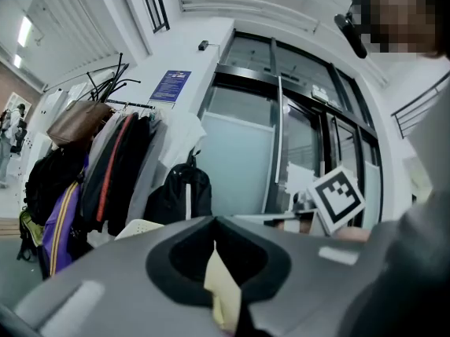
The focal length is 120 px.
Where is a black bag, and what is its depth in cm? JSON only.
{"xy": [167, 207], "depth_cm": 45.9}
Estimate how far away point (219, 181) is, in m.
1.178
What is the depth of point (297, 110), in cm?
136.7
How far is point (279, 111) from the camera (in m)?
1.268
